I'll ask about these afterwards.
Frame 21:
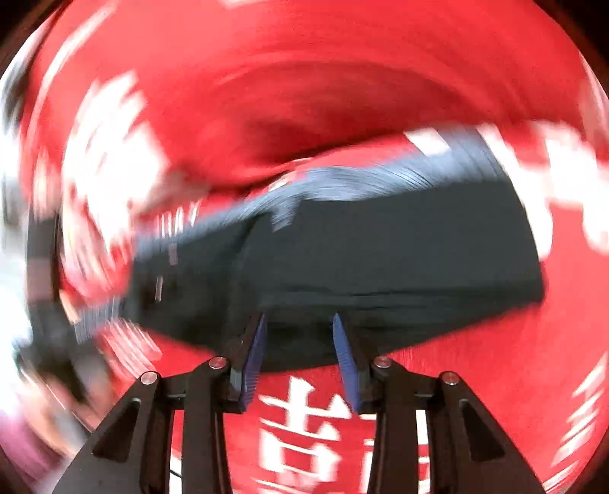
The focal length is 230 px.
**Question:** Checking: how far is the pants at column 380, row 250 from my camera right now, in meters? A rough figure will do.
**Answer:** 0.21 m.

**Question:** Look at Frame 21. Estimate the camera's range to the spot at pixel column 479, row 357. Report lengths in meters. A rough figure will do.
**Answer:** 0.14 m.

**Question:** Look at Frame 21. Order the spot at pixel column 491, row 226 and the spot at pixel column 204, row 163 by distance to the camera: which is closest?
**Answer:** The spot at pixel column 491, row 226.

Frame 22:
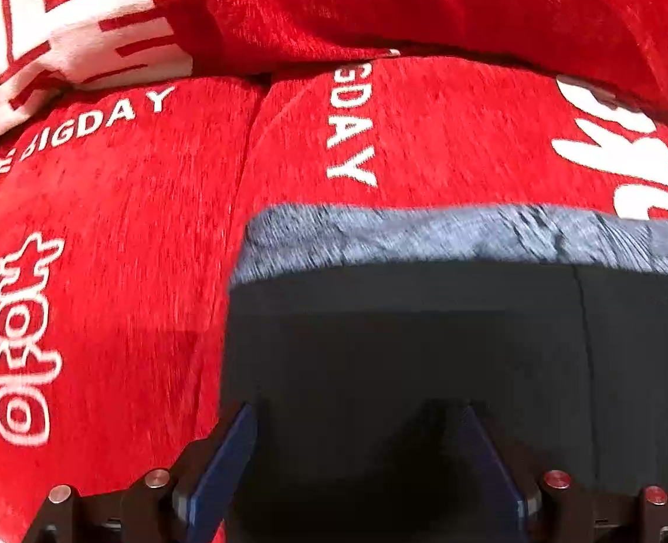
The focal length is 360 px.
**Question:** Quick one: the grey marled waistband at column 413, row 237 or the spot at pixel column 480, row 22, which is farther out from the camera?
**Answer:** The spot at pixel column 480, row 22.

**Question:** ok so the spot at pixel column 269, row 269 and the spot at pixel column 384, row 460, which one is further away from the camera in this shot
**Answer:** The spot at pixel column 269, row 269.

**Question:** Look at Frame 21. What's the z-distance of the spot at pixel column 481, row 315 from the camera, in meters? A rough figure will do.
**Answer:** 0.15 m.

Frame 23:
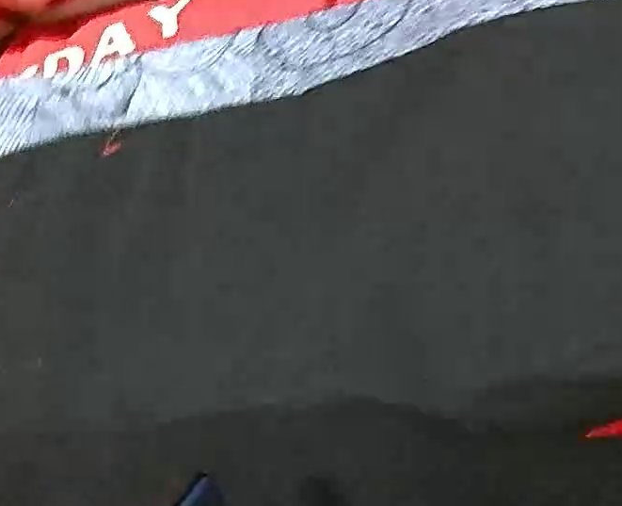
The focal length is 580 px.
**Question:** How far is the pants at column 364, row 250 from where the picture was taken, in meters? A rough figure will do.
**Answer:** 0.20 m.

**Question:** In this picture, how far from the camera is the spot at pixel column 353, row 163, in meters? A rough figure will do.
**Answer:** 0.22 m.

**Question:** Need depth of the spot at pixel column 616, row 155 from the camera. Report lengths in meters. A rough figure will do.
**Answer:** 0.17 m.

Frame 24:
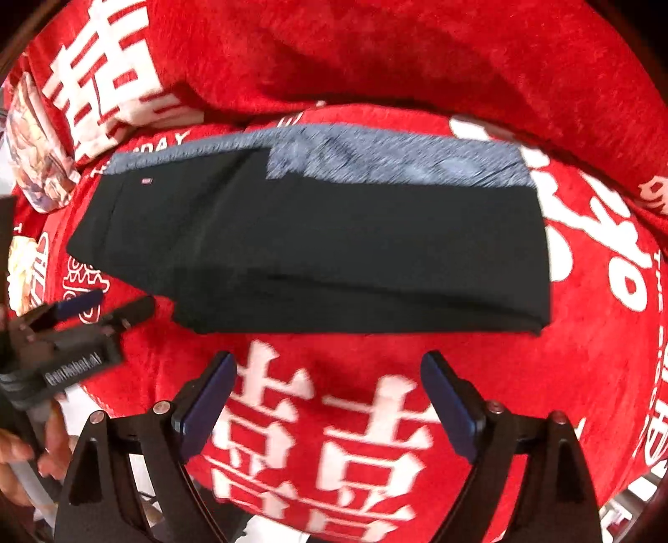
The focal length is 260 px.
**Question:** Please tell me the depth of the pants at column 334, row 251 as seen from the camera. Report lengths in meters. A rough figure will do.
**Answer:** 0.21 m.

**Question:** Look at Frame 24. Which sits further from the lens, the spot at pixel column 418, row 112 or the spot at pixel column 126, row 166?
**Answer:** The spot at pixel column 126, row 166.

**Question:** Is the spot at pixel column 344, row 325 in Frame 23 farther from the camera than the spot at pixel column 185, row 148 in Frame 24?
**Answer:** Nope.

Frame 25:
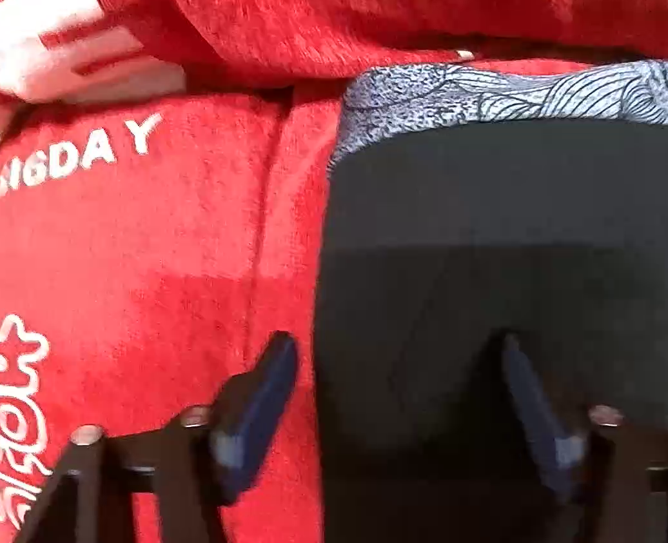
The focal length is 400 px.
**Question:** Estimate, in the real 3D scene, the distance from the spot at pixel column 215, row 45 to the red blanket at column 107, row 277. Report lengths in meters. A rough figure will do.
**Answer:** 0.16 m.

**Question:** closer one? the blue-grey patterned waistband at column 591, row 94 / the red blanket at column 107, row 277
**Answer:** The blue-grey patterned waistband.

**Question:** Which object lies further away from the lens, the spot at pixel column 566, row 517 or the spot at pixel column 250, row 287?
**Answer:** The spot at pixel column 250, row 287.

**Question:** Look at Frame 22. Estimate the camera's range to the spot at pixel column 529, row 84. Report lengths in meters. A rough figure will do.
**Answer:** 0.26 m.

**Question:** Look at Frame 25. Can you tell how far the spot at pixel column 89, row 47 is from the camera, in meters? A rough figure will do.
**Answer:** 0.18 m.

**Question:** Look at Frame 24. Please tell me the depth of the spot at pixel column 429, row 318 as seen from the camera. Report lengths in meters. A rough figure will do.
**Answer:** 0.18 m.

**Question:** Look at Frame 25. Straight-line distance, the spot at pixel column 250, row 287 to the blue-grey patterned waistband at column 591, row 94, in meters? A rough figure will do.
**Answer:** 0.20 m.

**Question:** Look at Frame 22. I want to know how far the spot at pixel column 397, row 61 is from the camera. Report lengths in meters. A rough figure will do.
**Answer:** 0.28 m.

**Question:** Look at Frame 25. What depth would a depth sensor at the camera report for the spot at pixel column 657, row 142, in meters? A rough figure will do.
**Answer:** 0.12 m.

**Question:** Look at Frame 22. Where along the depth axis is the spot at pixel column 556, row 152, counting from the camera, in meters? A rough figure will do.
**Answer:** 0.24 m.

